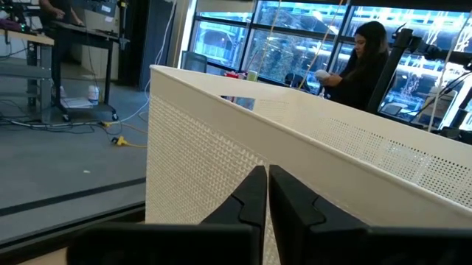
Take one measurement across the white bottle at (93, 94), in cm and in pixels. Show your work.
Physical size ~ 22.6 cm
Edges: (93, 104), (94, 85)
Size in the image = sqrt((94 - 93)**2 + (104 - 85)**2) = 19 px
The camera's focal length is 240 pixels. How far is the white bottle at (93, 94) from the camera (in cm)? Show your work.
Distance from the camera = focal length * physical size / size in the image = 240 * 22.6 / 19 = 285.5 cm
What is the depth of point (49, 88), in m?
2.514
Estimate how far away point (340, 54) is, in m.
3.329
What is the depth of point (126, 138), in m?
2.599
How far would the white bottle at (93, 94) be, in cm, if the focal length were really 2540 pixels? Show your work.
Distance from the camera = focal length * physical size / size in the image = 2540 * 22.6 / 19 = 3021.3 cm
